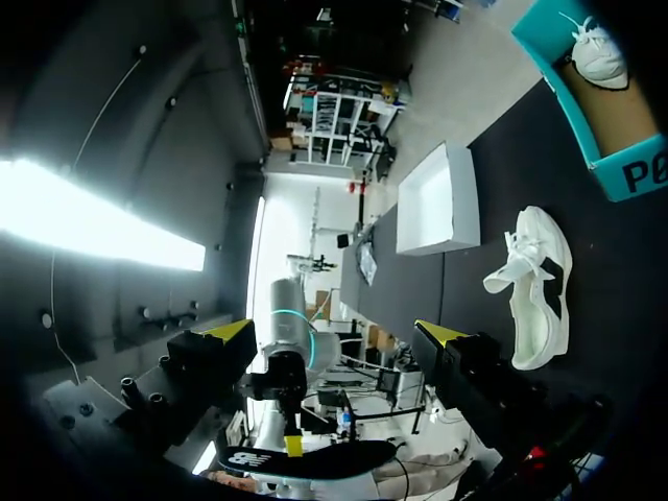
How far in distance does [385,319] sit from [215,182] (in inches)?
155.97

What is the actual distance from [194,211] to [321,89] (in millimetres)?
2824

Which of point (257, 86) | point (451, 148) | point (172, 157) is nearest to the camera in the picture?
point (451, 148)

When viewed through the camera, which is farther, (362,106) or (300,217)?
(300,217)

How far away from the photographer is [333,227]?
4921 mm

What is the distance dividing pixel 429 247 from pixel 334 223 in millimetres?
4342

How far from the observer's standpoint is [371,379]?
6.500 ft

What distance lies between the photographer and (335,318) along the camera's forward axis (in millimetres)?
4364

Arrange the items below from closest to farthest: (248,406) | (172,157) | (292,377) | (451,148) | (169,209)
1. (292,377)
2. (451,148)
3. (172,157)
4. (169,209)
5. (248,406)

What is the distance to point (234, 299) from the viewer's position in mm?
4394

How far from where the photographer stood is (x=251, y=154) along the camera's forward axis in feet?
15.074

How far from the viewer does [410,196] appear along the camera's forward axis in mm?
864

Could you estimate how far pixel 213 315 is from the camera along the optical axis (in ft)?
12.618

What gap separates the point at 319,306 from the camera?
4.309 m

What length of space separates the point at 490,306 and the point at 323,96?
344.2 cm

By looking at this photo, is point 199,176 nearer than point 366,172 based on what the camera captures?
Yes

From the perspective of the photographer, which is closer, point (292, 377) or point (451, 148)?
point (292, 377)

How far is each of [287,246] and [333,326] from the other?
1.944m

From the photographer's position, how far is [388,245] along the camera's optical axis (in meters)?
1.247

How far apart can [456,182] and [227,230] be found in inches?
194.12

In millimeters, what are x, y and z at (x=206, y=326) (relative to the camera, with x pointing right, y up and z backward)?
(-2270, -1395, -3202)

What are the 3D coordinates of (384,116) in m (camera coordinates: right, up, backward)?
(0.877, 2.352, -3.442)

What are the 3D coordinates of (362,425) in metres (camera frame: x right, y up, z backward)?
(0.507, -3.408, -3.164)
